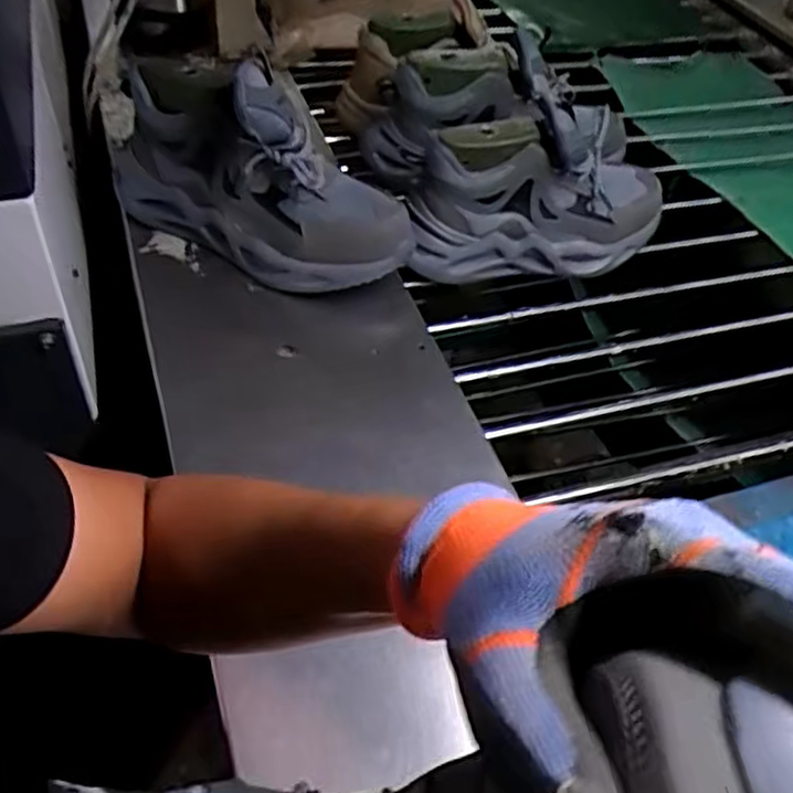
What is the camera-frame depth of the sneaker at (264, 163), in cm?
71.6
